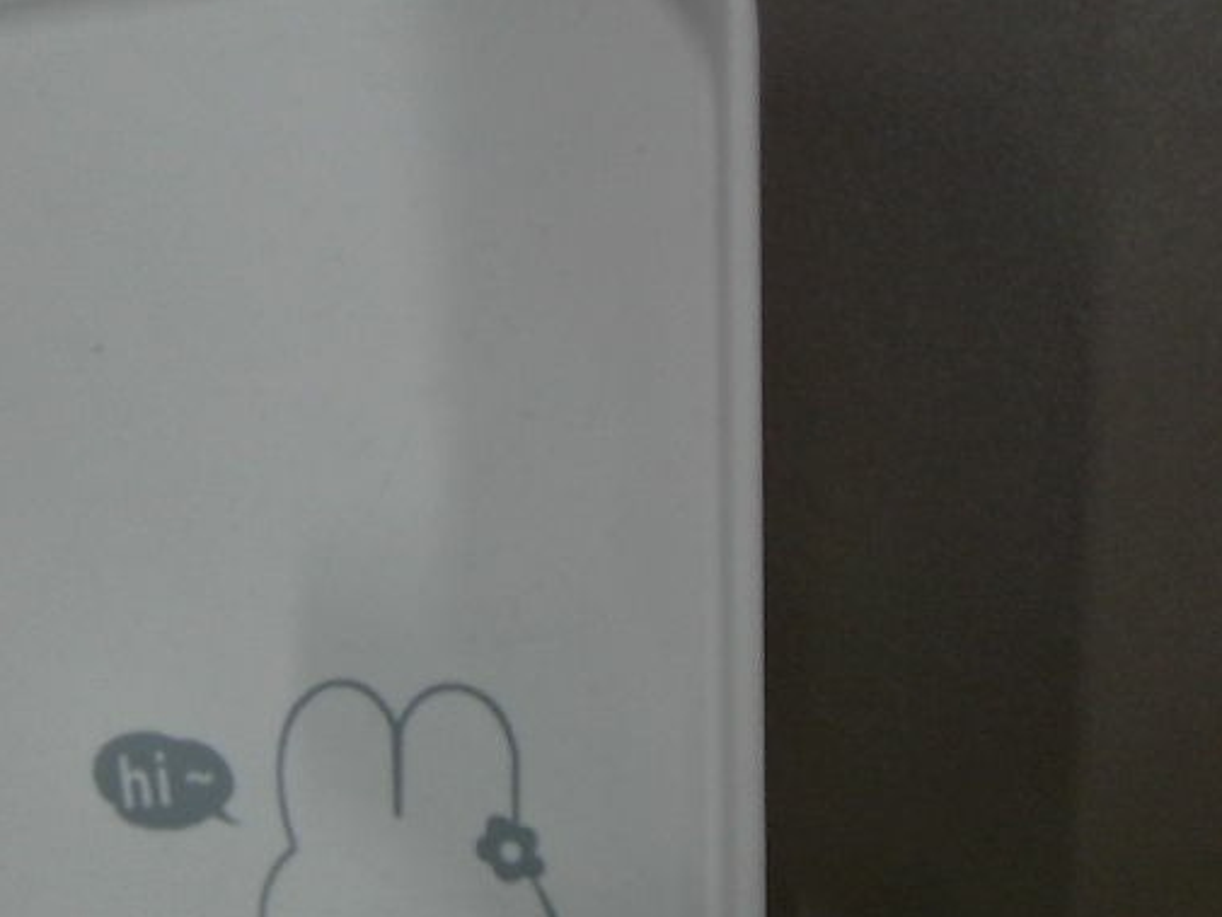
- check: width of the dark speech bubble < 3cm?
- yes
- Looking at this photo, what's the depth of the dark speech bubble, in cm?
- 18.8cm
